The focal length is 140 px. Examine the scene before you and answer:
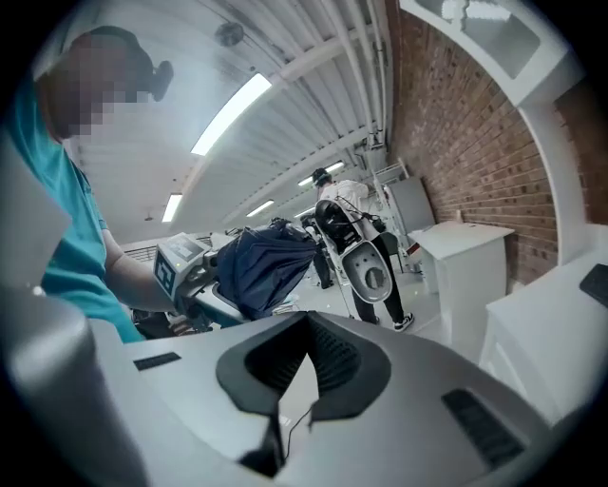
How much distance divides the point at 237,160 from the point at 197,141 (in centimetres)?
115.7

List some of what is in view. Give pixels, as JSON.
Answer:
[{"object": "umbrella", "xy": [265, 264]}]

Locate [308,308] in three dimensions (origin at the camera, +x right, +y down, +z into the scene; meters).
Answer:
(-0.032, 1.112, 2.336)

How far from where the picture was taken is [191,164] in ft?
5.820

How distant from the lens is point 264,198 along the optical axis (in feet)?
13.493

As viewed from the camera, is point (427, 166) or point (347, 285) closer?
point (427, 166)

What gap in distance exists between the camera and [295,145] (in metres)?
2.424

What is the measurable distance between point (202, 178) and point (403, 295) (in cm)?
383.7

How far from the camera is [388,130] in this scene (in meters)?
2.133

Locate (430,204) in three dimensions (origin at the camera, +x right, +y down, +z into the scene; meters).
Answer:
(1.855, -0.592, 1.802)

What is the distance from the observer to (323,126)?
2104mm

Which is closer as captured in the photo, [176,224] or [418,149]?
[418,149]

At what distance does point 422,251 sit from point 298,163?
302.6cm

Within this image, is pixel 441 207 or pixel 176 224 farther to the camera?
pixel 176 224

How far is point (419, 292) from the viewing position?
152.6cm

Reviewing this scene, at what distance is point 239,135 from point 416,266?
3362 mm

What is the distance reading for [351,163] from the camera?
384.9 centimetres

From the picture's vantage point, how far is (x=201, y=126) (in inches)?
49.67
